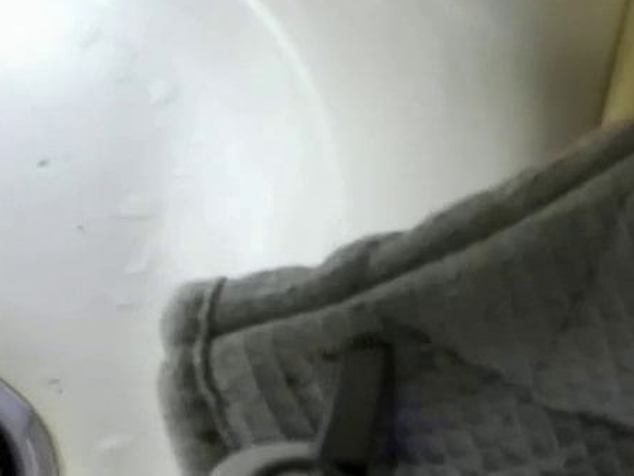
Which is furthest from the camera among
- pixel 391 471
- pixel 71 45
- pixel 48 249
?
pixel 48 249

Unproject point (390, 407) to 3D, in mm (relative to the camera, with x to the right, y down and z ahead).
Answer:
(10, 24, 143)

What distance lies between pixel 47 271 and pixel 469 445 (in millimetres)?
226

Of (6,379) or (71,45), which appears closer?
(71,45)

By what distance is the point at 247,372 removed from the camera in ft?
0.482

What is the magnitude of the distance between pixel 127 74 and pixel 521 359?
0.201 meters

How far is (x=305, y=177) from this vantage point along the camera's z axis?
0.305 metres

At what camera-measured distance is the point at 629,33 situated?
0.168 meters

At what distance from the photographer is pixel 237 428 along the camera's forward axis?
14.9cm

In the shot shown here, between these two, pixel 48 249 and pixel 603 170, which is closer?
pixel 603 170

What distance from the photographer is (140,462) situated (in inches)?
14.52

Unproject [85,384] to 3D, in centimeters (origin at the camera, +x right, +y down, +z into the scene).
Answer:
(-7.6, 4.9, 36.0)

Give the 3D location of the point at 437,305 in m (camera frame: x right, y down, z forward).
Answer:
(0.017, 0.010, 0.144)

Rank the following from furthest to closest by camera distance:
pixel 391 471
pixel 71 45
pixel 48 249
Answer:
pixel 48 249, pixel 71 45, pixel 391 471

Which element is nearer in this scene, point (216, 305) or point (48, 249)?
point (216, 305)

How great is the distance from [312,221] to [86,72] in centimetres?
7.8

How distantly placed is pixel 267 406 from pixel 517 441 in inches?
1.40

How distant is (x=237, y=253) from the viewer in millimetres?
334

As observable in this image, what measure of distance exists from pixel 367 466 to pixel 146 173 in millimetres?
216

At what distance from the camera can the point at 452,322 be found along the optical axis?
0.473ft

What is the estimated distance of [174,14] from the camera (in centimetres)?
30.6

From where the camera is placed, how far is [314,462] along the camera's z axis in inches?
4.70
